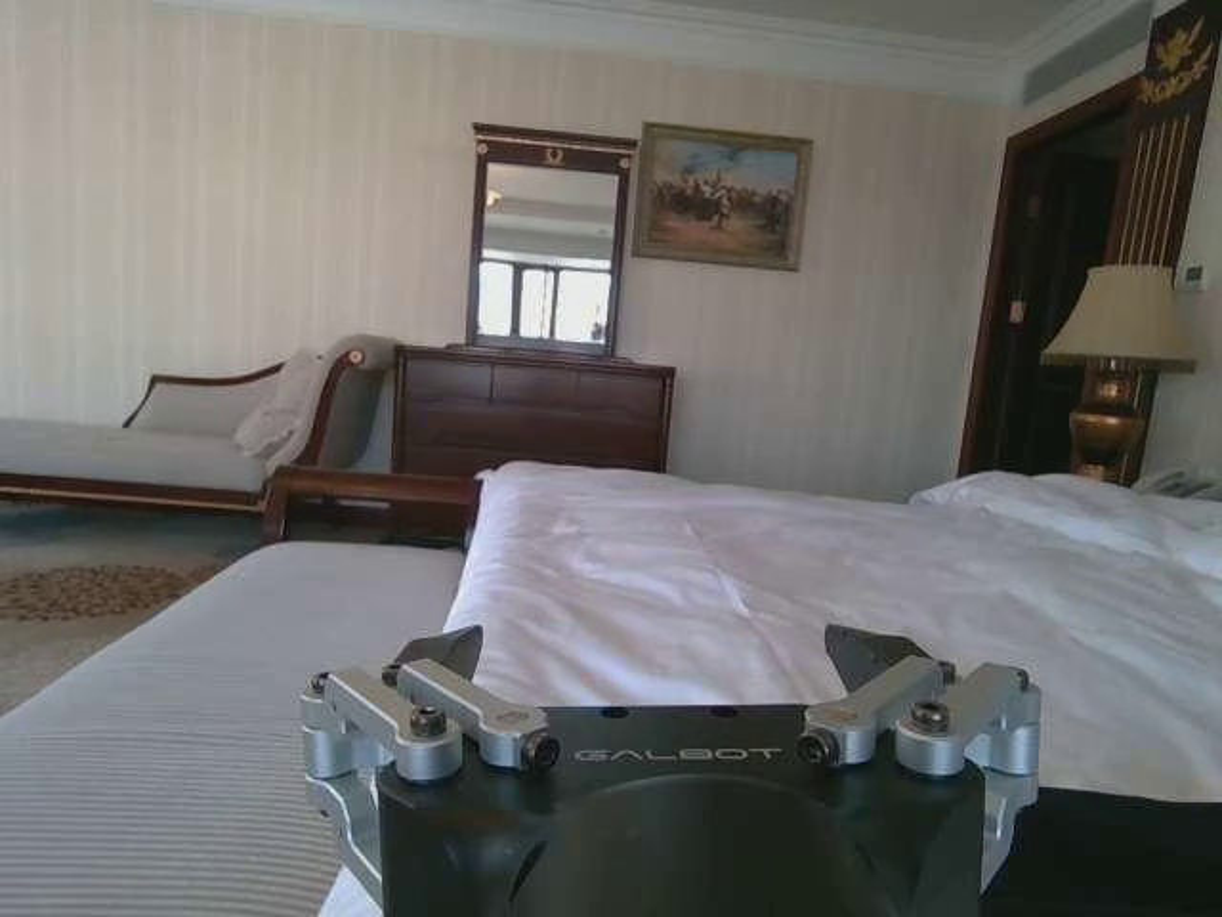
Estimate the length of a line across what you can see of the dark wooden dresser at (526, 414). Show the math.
Physical size ≈ 112.8 cm
Edges: (395, 409), (668, 420)
Size in pixels = √((668 − 395)² + (420 − 409)²) = 273 px
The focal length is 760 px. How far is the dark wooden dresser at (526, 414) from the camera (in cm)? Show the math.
Distance = focal length × physical size ÷ size in pixels = 760 × 112.8 ÷ 273 = 314.0 cm
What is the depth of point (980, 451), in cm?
367.3
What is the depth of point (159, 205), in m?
3.351
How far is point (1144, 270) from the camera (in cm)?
230.7
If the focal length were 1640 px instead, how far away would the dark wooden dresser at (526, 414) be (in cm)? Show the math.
Distance = focal length × physical size ÷ size in pixels = 1640 × 112.8 ÷ 273 = 677.6 cm
